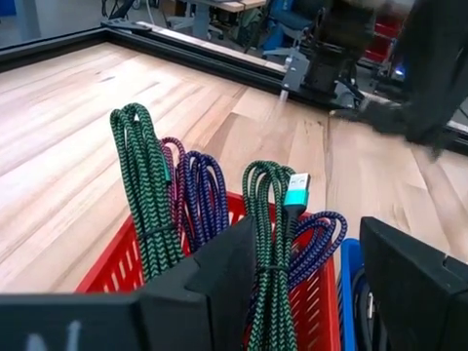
Which half of the photo should I crop off to remove the part of the red basket seen at 115,273, left or right?

left

Suppose the arm on whichever side of the frame is closer handles the blue basket seen at 351,248. Is that the left-side arm?

no

